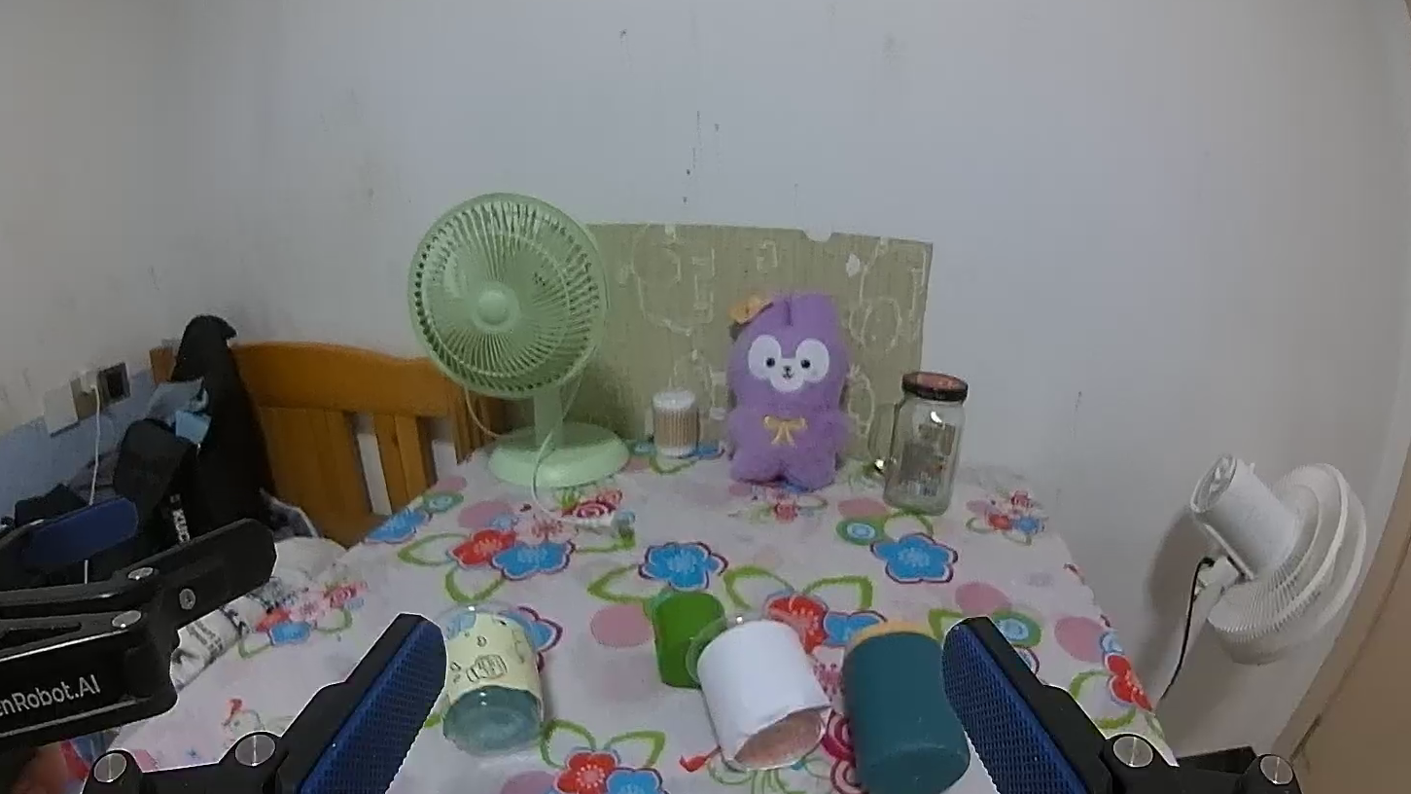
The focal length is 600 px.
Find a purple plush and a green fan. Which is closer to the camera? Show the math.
Purple plush: at (786, 357), depth ≈ 66.0 cm
Green fan: at (505, 273), depth ≈ 55.1 cm
Compare the depths: 55.1 < 66.0
Closer: green fan
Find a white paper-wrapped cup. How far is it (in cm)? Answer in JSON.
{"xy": [758, 682], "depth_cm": 30.9}
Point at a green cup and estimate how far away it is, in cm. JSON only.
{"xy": [688, 620], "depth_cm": 37.7}
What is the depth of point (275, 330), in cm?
88.0
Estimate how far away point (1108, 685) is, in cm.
34.7
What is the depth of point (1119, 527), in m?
0.707
